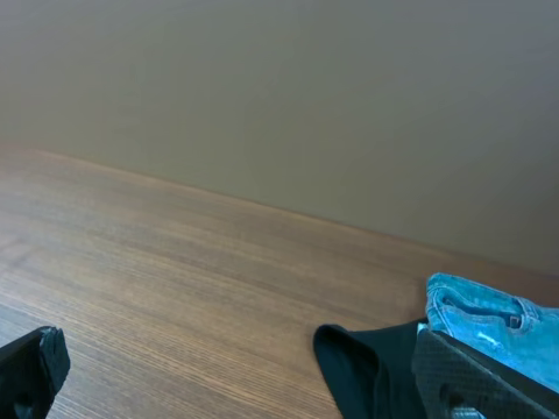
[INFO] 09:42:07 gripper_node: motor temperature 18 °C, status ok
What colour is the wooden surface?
Brown
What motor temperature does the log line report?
18 °C
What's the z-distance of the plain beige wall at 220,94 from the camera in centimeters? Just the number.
60.4
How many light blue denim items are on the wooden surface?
There is one light blue denim item.
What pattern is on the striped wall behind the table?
The wall isn't striped; it is plain.
